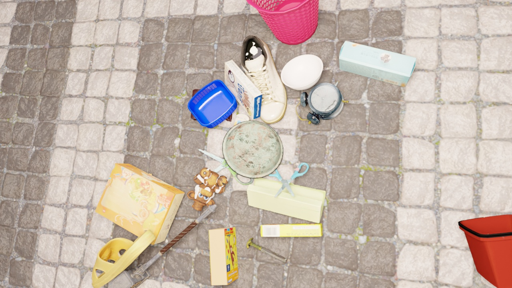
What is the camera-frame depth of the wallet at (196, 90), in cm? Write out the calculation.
Edges: (190, 115), (231, 115)
True size across the view ≈ 11.5 cm
Size in pixels = 231 − 190 = 41 px
Focal length ≈ 370 px
Distance from the camera = focal length × true size ÷ size in pixels = 370 × 11.5 ÷ 41 = 103.8 cm
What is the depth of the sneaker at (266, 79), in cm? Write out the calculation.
Edges: (249, 35), (279, 121)
True size across the view ≈ 23.3 cm
Size in pixels = √((279 − 249)² + (121 − 35)²) = 91 px
Distance from the camera = focal length × true size ÷ size in pixels = 370 × 23.3 ÷ 91 = 94.7 cm
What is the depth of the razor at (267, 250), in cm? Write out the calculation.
Edges: (246, 243), (286, 259)
True size across the view ≈ 10.7 cm
Size in pixels = √((286 − 246)² + (259 − 243)²) = 43 px
Distance from the camera = focal length × true size ÷ size in pixels = 370 × 10.7 ÷ 43 = 92.1 cm
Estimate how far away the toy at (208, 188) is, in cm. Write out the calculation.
Edges: (214, 172), (196, 210)
True size across the view ≈ 11.0 cm
Size in pixels = √((214 − 196)² + (210 − 172)²) = 42 px
Distance from the camera = focal length × true size ÷ size in pixels = 370 × 11.0 ÷ 42 = 96.9 cm
